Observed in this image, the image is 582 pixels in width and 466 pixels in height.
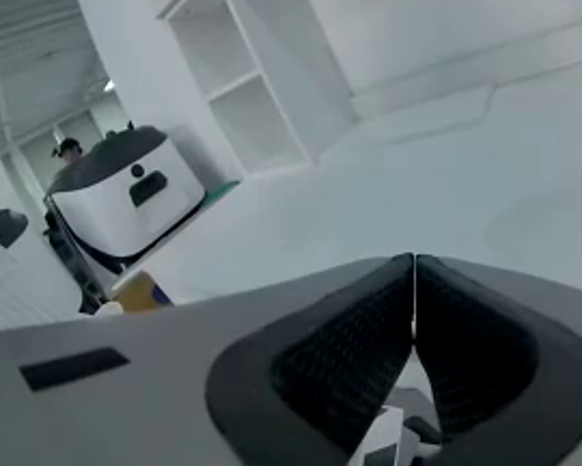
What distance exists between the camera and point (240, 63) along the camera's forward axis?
92.0 cm

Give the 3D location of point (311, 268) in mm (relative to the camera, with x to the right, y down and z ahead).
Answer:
(26, 46, 454)

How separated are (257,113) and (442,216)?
74.2 centimetres

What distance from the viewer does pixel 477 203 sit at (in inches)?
13.62

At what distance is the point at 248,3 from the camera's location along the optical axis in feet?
2.02

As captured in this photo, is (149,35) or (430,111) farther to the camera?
(149,35)

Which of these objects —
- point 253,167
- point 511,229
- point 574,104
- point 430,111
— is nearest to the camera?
point 511,229

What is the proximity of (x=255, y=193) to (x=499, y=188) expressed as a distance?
60.0 cm

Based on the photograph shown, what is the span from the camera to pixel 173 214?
54.86 inches

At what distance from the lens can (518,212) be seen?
0.966ft

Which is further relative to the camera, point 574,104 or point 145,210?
point 145,210

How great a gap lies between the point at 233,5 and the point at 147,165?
880 millimetres

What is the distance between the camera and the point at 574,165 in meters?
0.28

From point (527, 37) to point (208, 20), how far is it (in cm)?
85.9

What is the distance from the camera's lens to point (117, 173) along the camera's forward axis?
1.26 metres

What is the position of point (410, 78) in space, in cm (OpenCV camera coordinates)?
(27.2, -35.8, 67.7)

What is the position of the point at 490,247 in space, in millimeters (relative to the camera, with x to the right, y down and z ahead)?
(190, 26, 291)

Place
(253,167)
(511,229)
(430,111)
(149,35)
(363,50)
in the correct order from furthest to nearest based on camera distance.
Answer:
(149,35)
(253,167)
(363,50)
(430,111)
(511,229)

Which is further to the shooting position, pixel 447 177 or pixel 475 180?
pixel 447 177

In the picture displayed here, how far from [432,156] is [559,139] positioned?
20.9 centimetres

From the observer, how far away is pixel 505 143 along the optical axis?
1.285ft

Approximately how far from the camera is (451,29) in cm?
54.2

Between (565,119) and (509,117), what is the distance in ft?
0.36
